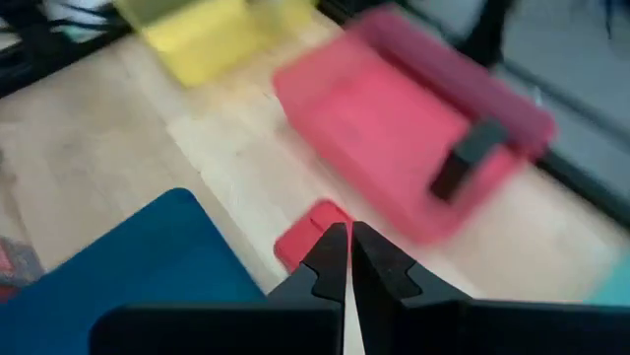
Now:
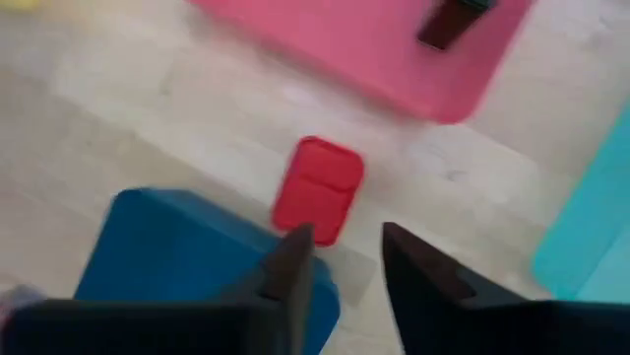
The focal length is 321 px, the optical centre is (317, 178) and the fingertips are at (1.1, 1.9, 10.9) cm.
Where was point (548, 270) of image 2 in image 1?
out of view
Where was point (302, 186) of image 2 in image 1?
[307, 227]
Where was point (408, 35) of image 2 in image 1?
[422, 184]
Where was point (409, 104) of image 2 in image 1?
[411, 218]
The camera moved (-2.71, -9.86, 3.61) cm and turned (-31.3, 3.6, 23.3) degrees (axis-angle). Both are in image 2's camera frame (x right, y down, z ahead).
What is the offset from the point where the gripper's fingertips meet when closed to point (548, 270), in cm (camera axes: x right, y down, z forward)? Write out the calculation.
In image 1: out of view, so can't triangulate
Depth by eye ≈ 25.5 cm
Right of the camera ≈ 18.6 cm
Down from the camera ≈ 7.4 cm
From the fingertips = (right, down, depth) - fingertips = (18.6, 7.4, 25.5) - (1.1, 1.9, 10.9) = (17.5, 5.5, 14.6) cm
Between the fingers? no
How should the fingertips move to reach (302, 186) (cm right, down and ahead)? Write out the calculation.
In image 1: (307, 227)
Lens distortion: small
Corrected for the turn = (307, 227) rotated by (31.3, -3.6, -23.3) degrees = (269, 54)
Shift in y = 54 - 186 = -132 px
Pixels from centre = 54 - 178 = -124 px
Depth = (focal length * move down - pixels from centre * move ahead) / shift = (321 * (-9.86) - (-124) * 3.61) / (-132) = (-3165.06 - (-447.64)) / (-132) = -2717.42 / (-132) = 20.6 cm
Right of the camera = (x - centre x) * depth / focal length = (302 - 317) * 20.6 / 321 = -1.0 cm
Down from the camera = (y - centre y) * depth / focal length = (186 - 178) * 20.6 / 321 = 0.5 cm
From the fingertips = (right, down, depth) - fingertips = (-1.0, 0.5, 20.6) - (1.1, 1.9, 10.9) = (-2.1, -1.4, 9.7) cm
Between the fingers? no
